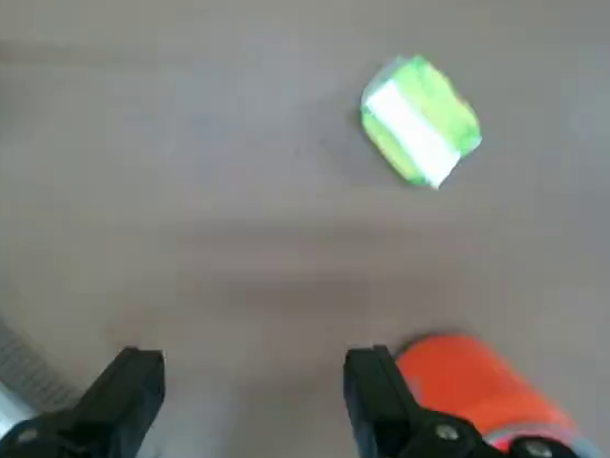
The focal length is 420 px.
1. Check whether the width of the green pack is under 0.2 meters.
yes
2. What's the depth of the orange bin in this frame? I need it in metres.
0.461
